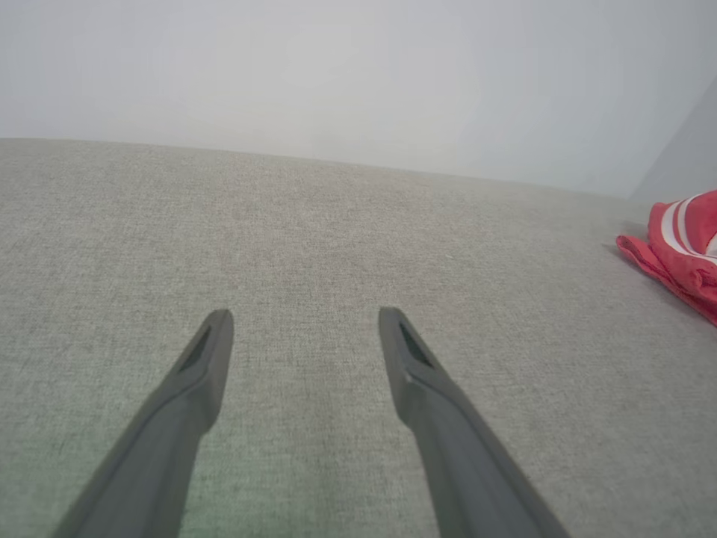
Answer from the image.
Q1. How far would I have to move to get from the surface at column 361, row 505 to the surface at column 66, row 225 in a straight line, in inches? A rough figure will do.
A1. 9 inches.

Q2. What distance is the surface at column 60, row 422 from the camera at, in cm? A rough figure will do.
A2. 12 centimetres.

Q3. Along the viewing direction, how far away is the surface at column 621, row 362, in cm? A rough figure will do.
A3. 21 centimetres.

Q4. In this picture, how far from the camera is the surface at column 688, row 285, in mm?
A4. 264 millimetres.

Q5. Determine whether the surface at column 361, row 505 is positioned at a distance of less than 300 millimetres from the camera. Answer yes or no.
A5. Yes.

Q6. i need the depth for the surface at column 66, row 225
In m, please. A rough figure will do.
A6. 0.20 metres.

